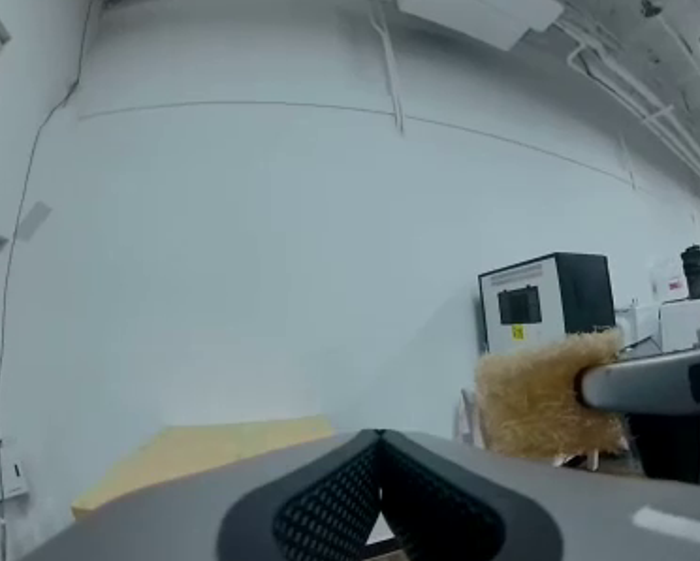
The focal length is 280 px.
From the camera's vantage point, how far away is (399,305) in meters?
1.184

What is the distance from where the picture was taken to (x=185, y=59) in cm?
118.8

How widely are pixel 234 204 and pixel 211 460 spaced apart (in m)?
0.919

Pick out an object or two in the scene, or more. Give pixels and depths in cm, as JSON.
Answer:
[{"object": "scrubber", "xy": [542, 398], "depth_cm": 12.3}]

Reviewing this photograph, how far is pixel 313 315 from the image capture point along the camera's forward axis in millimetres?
1102

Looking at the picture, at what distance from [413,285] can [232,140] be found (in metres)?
1.030

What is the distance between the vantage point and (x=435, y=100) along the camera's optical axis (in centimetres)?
147.6

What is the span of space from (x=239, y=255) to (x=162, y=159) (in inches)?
22.65

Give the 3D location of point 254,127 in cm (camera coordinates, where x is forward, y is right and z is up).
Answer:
(119.9, -44.2, 70.1)

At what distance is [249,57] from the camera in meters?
1.266

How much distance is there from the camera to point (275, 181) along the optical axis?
1171 millimetres

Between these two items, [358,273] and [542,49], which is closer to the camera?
[358,273]

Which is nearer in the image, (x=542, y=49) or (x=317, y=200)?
(x=317, y=200)

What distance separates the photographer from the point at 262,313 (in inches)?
41.83

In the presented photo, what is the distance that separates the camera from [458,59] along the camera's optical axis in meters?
1.630

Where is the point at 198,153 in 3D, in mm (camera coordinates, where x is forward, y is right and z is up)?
(1120, -663, 551)

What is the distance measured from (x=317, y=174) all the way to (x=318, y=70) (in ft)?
2.190

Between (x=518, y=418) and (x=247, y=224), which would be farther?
(x=247, y=224)
